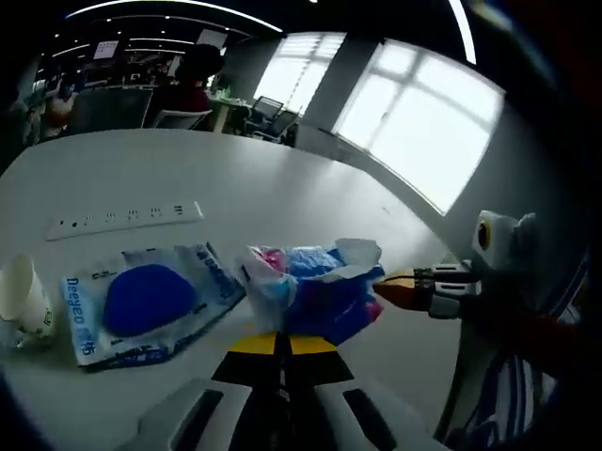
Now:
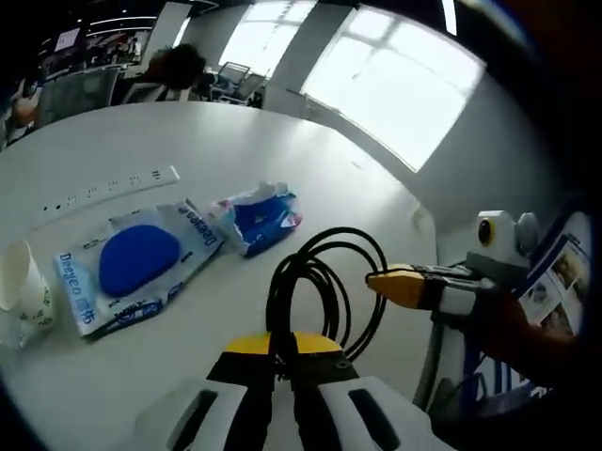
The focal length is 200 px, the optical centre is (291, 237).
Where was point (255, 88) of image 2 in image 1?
[288, 125]
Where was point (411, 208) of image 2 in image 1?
[439, 255]
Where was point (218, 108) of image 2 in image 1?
[250, 143]
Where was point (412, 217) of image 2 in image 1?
hidden
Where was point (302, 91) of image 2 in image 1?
[333, 131]
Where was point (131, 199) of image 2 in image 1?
[148, 233]
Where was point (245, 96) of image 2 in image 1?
[278, 132]
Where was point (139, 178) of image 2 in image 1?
[161, 210]
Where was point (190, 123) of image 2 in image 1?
[220, 157]
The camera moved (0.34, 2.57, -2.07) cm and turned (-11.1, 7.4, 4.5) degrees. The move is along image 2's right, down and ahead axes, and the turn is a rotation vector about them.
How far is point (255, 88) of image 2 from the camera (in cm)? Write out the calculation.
In image 1: (288, 125)
Lens distortion: too large to triangulate
Depth by eye ~ 185.5 cm
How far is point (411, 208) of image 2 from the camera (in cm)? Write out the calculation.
In image 1: (439, 255)
Lens distortion: too large to triangulate
Depth by eye ~ 79.6 cm
